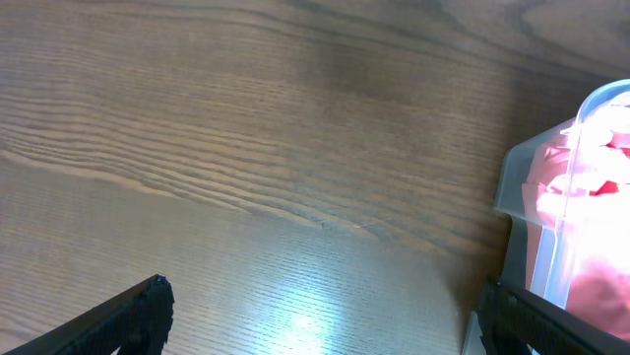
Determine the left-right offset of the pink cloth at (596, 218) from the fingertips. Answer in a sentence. For the fingers to line up with the pink cloth at (596, 218), the hand should shift 19.3 centimeters to the right.
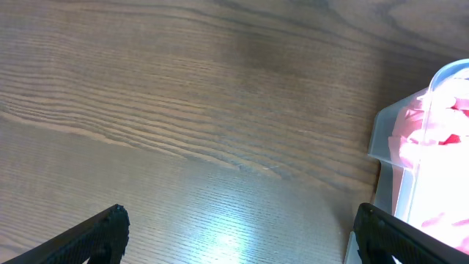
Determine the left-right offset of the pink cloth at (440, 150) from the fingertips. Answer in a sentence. For the fingers to line up with the pink cloth at (440, 150), the hand should shift 18.9 centimeters to the right.
